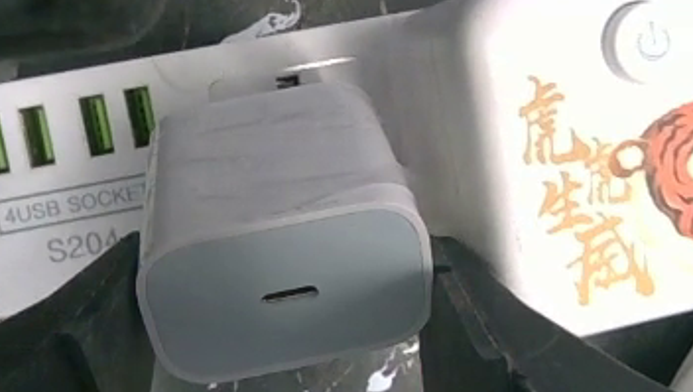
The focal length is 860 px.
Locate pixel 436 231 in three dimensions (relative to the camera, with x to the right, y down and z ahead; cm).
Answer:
(1.7, 0.6, 16.1)

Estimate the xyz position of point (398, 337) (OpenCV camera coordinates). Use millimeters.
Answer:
(8, 21, 132)

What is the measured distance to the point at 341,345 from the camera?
131 millimetres

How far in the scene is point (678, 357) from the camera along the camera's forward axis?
0.24m

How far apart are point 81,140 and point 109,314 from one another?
3.08 inches

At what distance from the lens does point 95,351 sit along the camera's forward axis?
100mm

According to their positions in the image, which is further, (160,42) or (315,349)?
(160,42)

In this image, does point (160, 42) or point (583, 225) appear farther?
point (160, 42)

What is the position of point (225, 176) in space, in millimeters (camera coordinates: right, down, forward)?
(-18, -3, 127)

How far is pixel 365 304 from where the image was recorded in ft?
0.42

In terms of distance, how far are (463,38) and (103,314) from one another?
6.5 centimetres

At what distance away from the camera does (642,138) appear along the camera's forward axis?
5.12 inches

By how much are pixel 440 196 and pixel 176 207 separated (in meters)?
0.05

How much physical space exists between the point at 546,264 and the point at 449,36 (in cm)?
3.8

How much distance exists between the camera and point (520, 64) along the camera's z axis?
0.13 meters

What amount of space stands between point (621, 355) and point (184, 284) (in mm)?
154

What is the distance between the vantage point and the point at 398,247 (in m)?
0.12

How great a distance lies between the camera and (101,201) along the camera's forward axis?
179 millimetres

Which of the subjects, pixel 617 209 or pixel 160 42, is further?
pixel 160 42

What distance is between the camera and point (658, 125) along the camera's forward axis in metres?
0.13

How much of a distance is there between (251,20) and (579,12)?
101 millimetres
